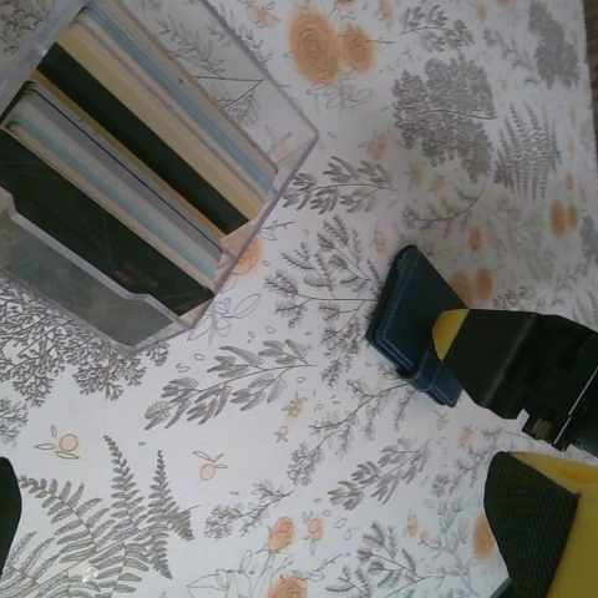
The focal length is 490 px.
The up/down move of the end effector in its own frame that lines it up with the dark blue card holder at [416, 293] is 7.0cm down.
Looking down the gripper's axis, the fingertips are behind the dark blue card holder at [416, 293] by 23.3cm.
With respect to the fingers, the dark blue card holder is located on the right.
